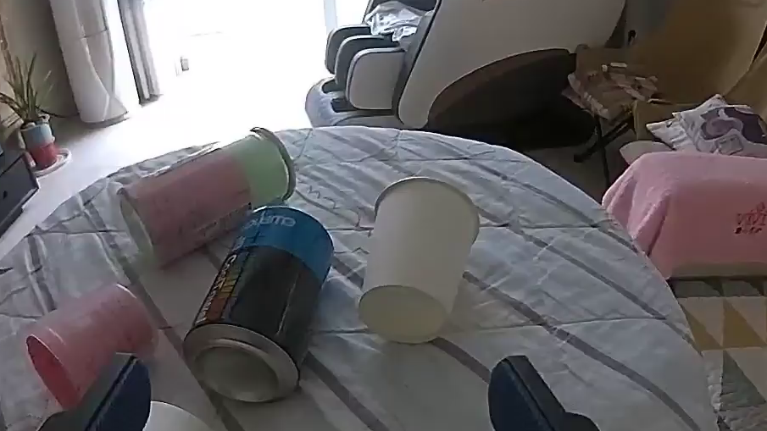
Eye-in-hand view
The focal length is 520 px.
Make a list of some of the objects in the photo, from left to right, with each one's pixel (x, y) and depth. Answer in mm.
1. small pink cup: [69, 347], 249 mm
2. black and blue can: [247, 339], 253 mm
3. white paper cup: [425, 231], 309 mm

